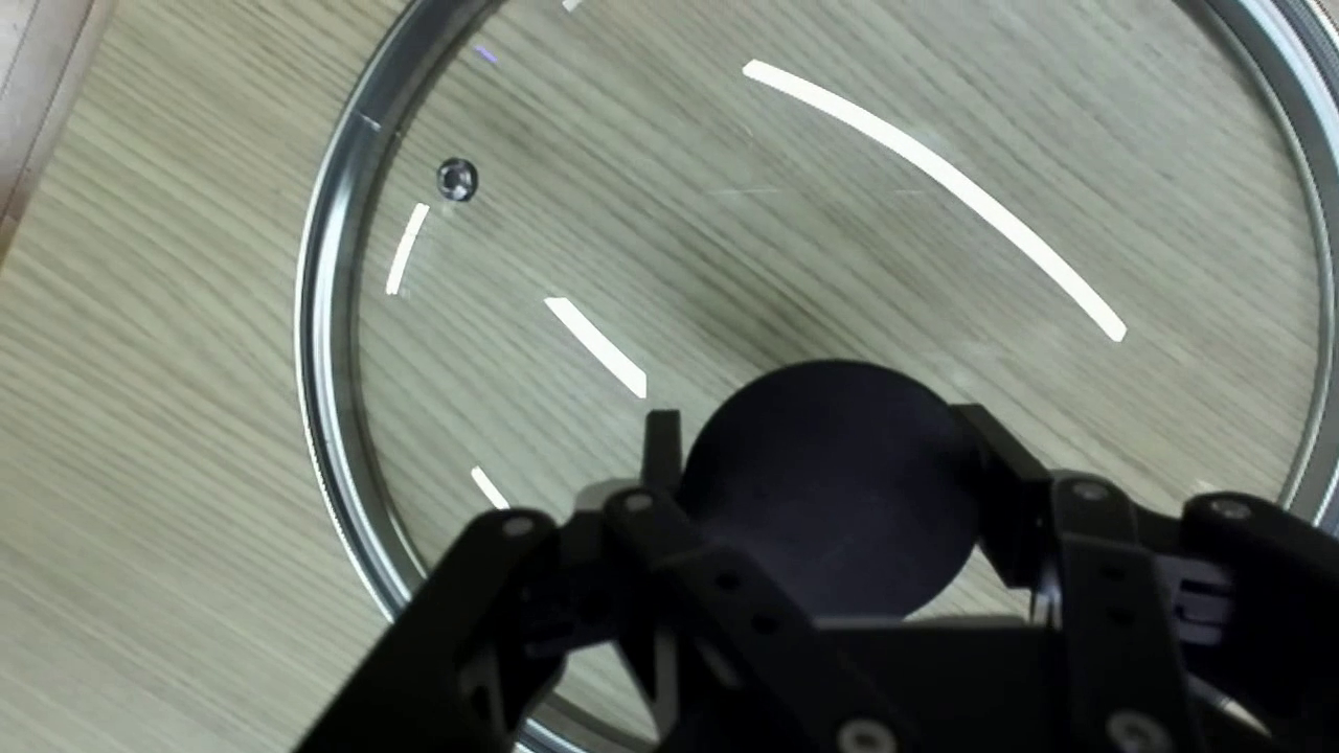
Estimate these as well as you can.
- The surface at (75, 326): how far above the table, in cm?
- around 0.0 centimetres
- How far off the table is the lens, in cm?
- around 20.4 centimetres
